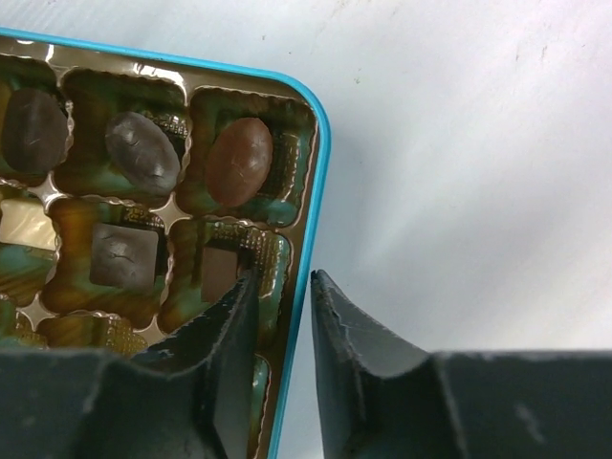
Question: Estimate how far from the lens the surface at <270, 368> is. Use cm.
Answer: ~14.3 cm

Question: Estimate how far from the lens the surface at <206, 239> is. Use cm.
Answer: ~16.3 cm

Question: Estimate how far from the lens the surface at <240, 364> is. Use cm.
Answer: ~9.1 cm

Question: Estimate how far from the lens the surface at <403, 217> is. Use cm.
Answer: ~18.7 cm

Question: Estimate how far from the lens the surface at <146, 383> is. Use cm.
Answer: ~4.1 cm

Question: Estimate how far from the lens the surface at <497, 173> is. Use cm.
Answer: ~18.5 cm

